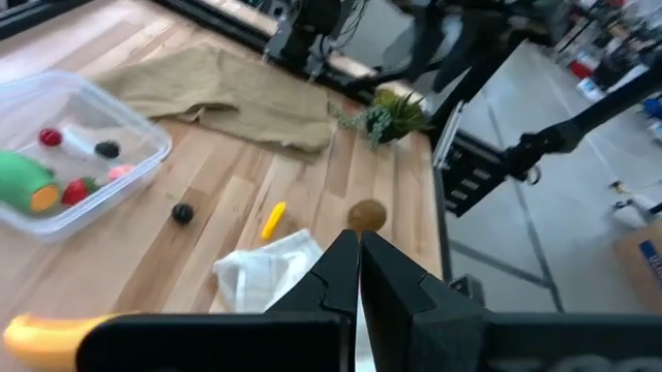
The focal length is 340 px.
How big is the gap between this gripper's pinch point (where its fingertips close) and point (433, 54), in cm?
33.1

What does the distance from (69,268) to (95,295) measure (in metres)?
0.039

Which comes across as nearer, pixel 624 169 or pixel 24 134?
pixel 24 134

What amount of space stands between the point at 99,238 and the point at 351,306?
0.393 metres

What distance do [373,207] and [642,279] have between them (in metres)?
2.941

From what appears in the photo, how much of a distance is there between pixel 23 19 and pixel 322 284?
675mm

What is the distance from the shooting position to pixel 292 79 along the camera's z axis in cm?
70.6

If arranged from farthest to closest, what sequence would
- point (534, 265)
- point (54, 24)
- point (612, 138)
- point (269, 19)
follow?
point (612, 138) → point (534, 265) → point (269, 19) → point (54, 24)

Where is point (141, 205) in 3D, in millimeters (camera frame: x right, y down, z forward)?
(-231, 19, 400)

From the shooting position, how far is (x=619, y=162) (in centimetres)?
424.4

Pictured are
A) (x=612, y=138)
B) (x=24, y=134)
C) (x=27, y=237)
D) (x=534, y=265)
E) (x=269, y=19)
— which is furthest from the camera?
(x=612, y=138)

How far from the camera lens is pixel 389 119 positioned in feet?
2.095

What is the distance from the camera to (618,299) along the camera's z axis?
2302 millimetres

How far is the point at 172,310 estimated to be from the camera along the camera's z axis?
13.60 inches

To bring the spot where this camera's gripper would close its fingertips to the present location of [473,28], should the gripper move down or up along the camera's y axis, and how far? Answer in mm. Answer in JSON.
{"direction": "up", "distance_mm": 178}

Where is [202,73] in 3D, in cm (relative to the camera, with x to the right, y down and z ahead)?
(-22.9, -20.2, 58.4)

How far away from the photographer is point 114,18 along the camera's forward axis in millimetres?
595

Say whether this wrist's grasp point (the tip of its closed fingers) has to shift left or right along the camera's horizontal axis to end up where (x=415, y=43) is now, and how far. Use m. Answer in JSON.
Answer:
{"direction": "right", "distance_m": 0.084}

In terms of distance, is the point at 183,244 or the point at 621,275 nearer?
the point at 183,244

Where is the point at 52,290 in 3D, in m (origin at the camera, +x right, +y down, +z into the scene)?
(-0.265, 0.096, 0.312)

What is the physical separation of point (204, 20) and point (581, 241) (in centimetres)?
301.6

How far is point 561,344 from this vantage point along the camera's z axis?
1.40 inches

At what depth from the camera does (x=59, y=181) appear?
1.231 ft

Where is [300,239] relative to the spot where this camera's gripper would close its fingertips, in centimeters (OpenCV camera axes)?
(-5.4, 4.9, 34.4)

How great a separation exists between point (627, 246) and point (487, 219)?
1336 mm

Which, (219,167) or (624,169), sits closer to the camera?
(219,167)

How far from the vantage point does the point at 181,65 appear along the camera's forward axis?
580mm
